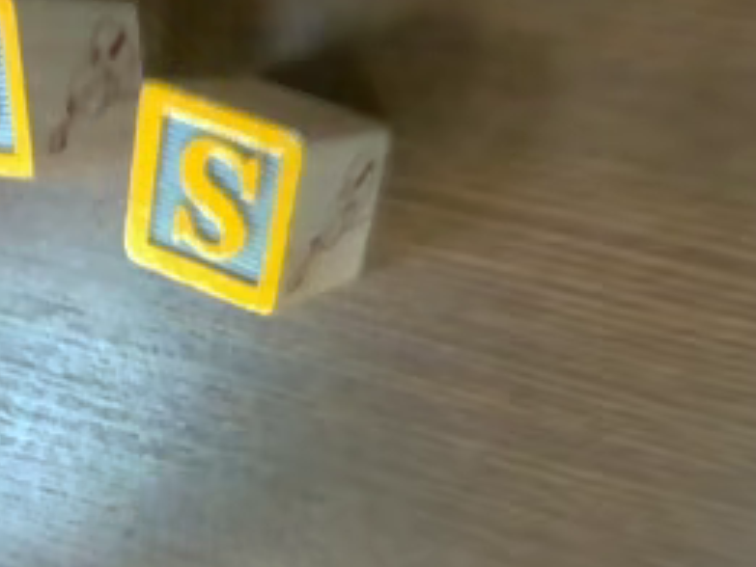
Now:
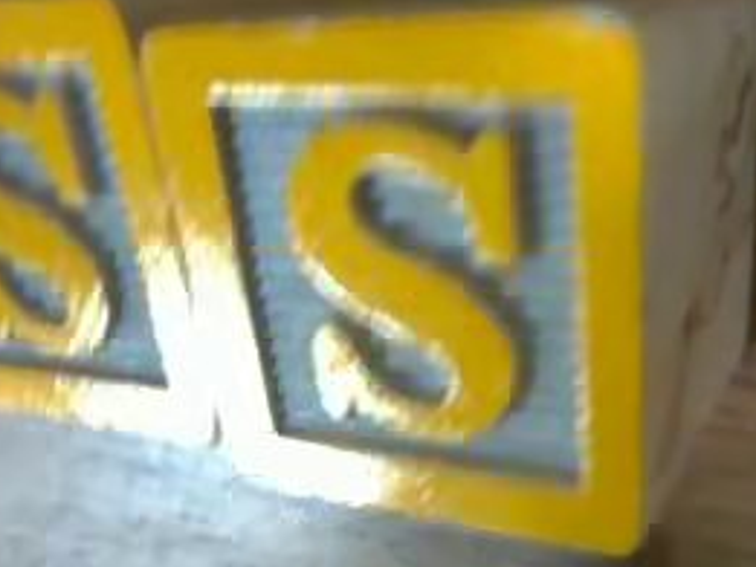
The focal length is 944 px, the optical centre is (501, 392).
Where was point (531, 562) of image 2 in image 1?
[238, 320]
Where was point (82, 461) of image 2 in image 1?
out of view
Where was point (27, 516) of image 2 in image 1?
out of view
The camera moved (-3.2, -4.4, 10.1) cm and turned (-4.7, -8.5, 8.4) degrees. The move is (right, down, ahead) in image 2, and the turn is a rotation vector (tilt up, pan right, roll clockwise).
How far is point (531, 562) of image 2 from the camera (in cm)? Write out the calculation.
In image 1: (238, 320)
Lens distortion: small
Without the rotation = (238, 320) rotated by (4.7, 8.5, -8.4) degrees = (369, 273)
Disparity in y = 273 − 562 = -289 px
Pixels from centre = 273 − 392 = -119 px
Depth = (focal length × move down − pixels from centre × move ahead) / disparity = (944 × (-4.4) − (-119) × 10.1) / (-289) = (-4153.6 − (-1201.9)) / (-289) = -2951.7 / (-289) = 10.2 cm
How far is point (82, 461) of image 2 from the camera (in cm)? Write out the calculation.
In image 1: out of view, so can't triangulate
Depth ≈ 12.7 cm
